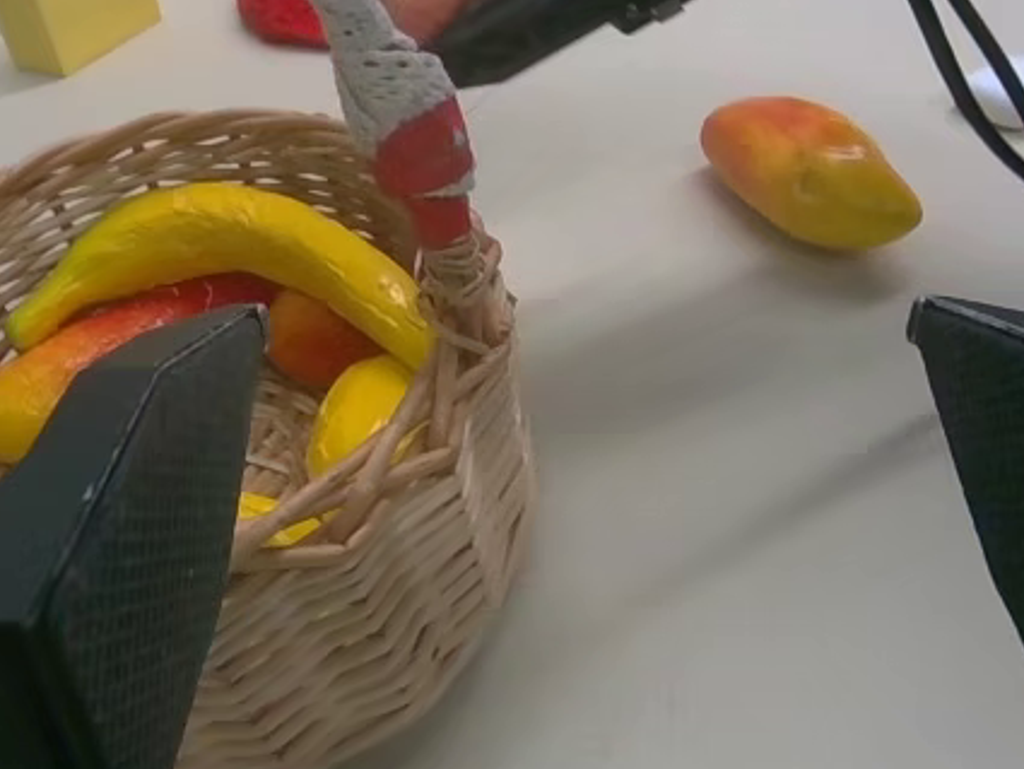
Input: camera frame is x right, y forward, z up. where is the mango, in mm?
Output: (133, 407, 48)
